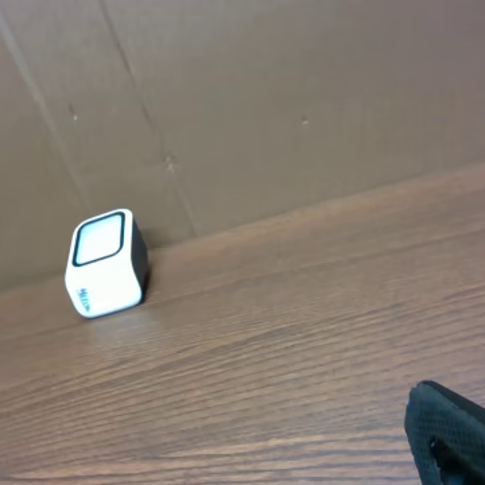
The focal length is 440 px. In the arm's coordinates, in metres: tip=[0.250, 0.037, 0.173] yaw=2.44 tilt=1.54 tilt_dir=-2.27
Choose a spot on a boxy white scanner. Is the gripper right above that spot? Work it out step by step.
Boxy white scanner: at (109, 262)
Where the gripper would land: below the image
Offset right in the image ≈ -0.165 m
Offset up in the image ≈ 0.391 m
Image right, in the arm's axes = (cos(yaw), sin(yaw)) = (cos(2.44), sin(2.44)) = (-0.764, 0.645)
Image up, in the arm's axes = (-sin(yaw), cos(yaw)) = (-0.645, -0.764)
Move = offset right × image right + offset up × image up = -0.165 × (-0.764, 0.645) + 0.391 × (-0.645, -0.764) = (-0.126, -0.405) m
Goal = tip + move = (0.250, 0.037) + (-0.126, -0.405) = (0.124, -0.368) m
Length of the move = √((-0.126)² + (-0.405)²) = 0.424 m
Lined up (within 0.02 m)? 0.424 ≥ 0.02, so no
